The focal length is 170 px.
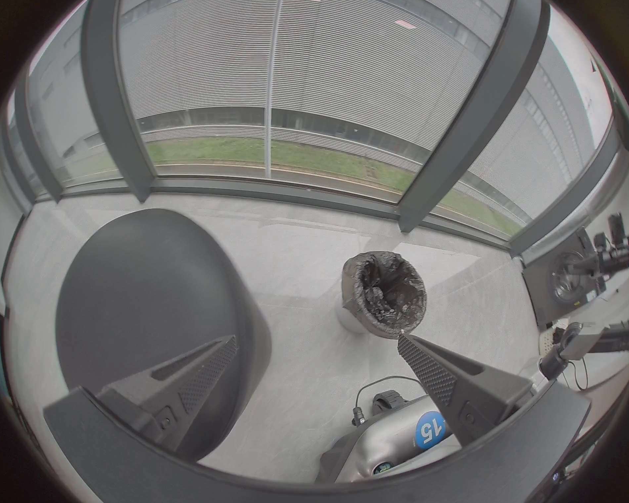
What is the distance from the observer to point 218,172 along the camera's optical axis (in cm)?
73.5

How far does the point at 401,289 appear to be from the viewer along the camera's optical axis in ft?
1.570

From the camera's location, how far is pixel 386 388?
1.576 ft

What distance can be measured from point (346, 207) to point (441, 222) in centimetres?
64.0

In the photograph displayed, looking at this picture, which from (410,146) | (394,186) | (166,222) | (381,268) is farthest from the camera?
(394,186)

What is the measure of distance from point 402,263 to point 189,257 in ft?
1.676

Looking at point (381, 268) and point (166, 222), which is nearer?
point (166, 222)

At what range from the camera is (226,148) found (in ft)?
2.062

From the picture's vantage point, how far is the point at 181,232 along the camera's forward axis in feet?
0.560

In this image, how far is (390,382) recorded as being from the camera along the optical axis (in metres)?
0.494

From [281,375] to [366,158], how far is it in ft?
2.981

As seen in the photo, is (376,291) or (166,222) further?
(376,291)

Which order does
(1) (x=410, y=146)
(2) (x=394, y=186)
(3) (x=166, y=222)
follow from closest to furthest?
(3) (x=166, y=222), (1) (x=410, y=146), (2) (x=394, y=186)

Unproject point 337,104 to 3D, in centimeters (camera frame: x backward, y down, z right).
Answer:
(-49.7, -53.2, 8.3)

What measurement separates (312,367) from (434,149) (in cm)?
100.0

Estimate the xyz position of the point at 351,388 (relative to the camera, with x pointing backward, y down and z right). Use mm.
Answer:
(-471, 460, 125)

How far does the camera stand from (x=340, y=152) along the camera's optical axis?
671 millimetres

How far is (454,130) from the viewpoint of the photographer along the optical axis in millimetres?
471

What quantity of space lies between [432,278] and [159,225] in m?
1.004

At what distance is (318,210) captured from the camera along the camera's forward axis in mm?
825

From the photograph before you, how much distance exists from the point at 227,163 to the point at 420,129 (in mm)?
870

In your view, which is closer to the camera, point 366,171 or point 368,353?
point 368,353

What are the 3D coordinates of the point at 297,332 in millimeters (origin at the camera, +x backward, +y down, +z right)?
(-540, 274, -57)
